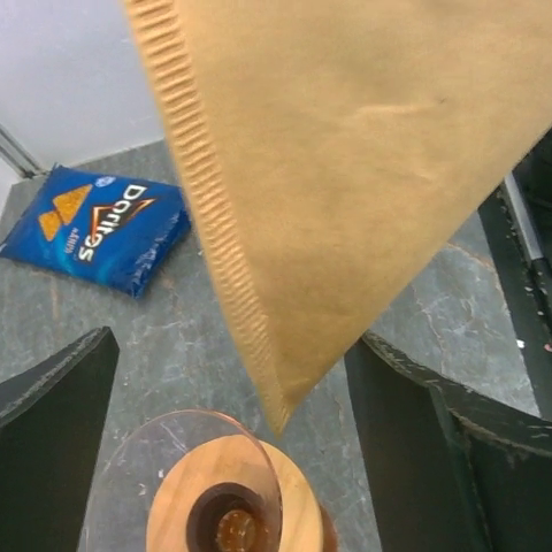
Tell me how far into the scene the dripper at 229,500 sits, measured from the camera.
A. 23.6 inches
B. 13.3 inches
C. 42.2 inches
=> B. 13.3 inches
How far left or right of the fingertips is the dripper at 229,500?
=> left: 0.1 inches
